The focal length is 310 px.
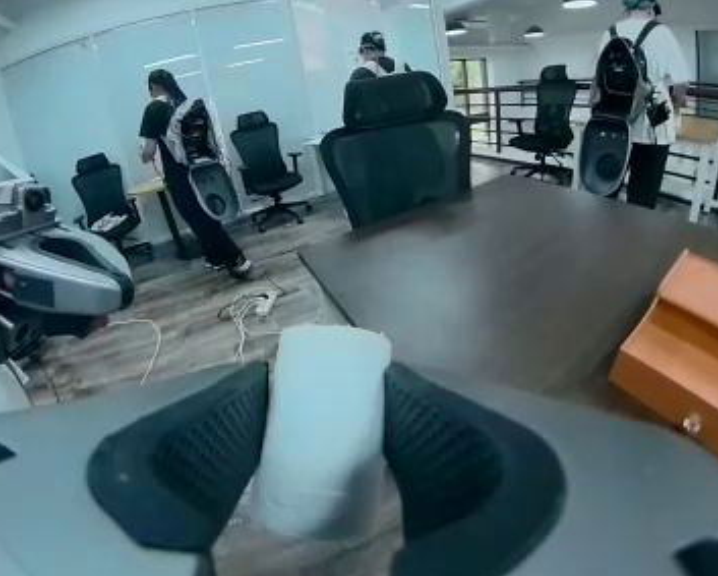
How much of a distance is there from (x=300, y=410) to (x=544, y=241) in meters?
0.691

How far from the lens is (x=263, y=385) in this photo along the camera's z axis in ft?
0.342

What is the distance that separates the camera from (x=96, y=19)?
1599mm

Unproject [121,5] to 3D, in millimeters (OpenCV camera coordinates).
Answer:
(-2327, -2677, 1641)

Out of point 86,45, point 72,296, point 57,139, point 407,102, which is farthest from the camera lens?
point 57,139

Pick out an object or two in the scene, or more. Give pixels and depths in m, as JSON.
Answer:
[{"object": "white roll", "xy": [320, 448], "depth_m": 0.107}]

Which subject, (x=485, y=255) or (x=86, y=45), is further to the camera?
(x=86, y=45)

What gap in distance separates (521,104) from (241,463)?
448.1cm

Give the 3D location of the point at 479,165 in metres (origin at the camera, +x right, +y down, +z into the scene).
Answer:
(1.561, -1.487, 3.598)

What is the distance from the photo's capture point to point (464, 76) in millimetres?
4162

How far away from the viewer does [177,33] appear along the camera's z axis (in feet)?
6.758

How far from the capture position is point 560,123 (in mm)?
2488

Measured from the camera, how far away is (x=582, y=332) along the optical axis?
0.419 metres

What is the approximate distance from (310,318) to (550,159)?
2892 mm

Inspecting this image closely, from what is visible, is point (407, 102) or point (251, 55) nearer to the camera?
point (407, 102)

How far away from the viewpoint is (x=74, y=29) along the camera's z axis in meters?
1.540

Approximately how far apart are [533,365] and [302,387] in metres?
0.395

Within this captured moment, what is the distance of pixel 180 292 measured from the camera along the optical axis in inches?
82.20
